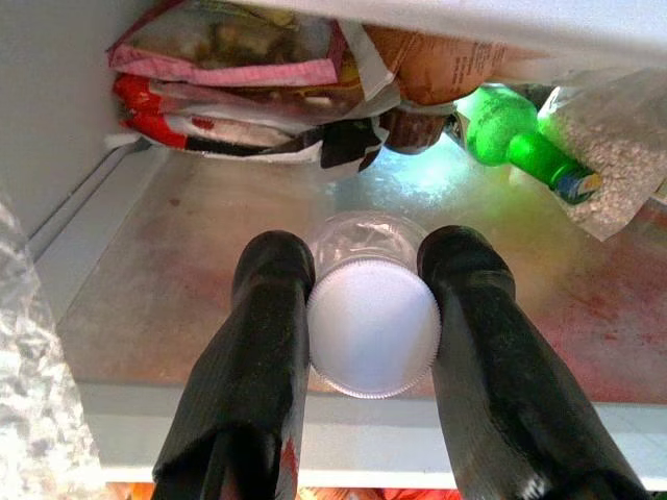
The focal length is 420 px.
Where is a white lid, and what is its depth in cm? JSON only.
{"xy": [372, 327], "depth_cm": 8.4}
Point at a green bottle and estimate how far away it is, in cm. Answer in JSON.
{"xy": [516, 142], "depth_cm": 35.4}
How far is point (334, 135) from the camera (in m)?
0.309
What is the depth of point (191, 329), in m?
0.197
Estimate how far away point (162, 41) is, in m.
0.290
